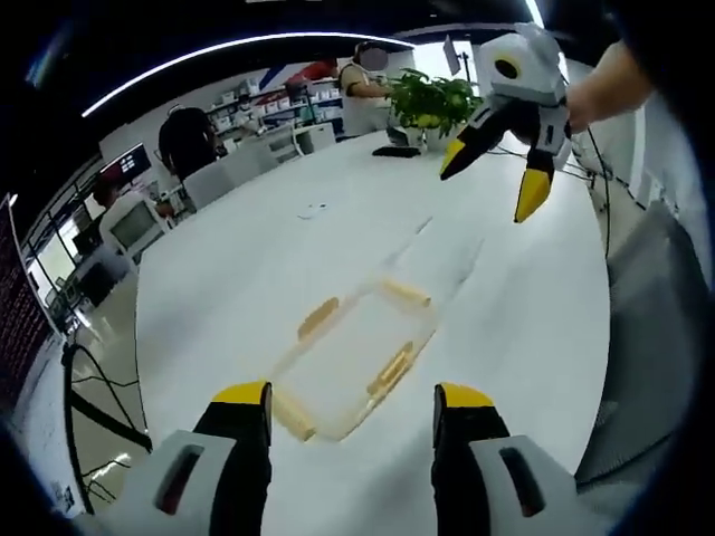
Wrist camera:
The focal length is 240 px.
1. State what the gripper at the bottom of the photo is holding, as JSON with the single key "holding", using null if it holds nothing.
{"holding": null}
2. How far do you reckon the tabletop located at [336, 235] is from the yellow latches located at [393, 366]? Round it.
11 in.
3. Estimate the distance from the camera to the yellow latches located at [393, 366]. Round it.
7 in.
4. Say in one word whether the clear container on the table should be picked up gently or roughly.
Gently
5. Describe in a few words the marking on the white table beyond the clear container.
A small, dark curved scribble
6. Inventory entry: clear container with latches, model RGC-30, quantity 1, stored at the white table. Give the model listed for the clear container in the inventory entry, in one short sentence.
The listed model is RGC-30.
7. Find which of the tabletop located at [336, 235] and point [342, 419] lies farther from the camera.
The tabletop located at [336, 235].
8. What's the depth of the potted plant located at [429, 104] in this frame? Round it.
24 in.
